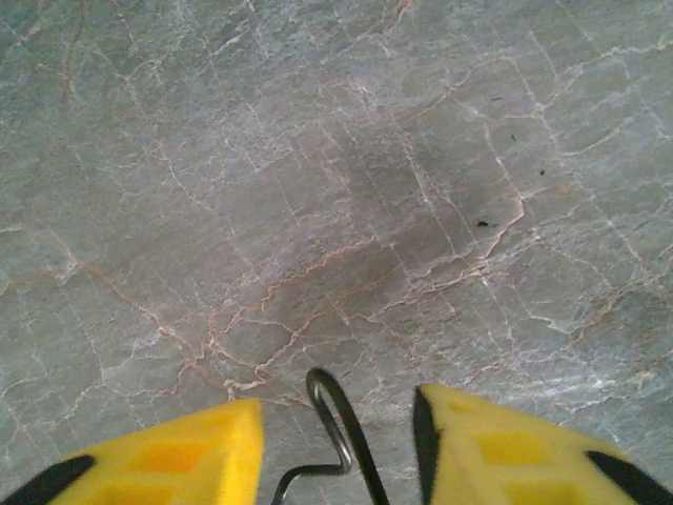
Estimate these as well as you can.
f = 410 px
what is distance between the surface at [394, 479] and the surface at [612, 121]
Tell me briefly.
The distance is about 12.4 cm.
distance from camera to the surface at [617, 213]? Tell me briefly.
About 11.0 cm from the camera.
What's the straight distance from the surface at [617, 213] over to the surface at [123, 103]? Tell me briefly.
It comes to 14.3 cm.
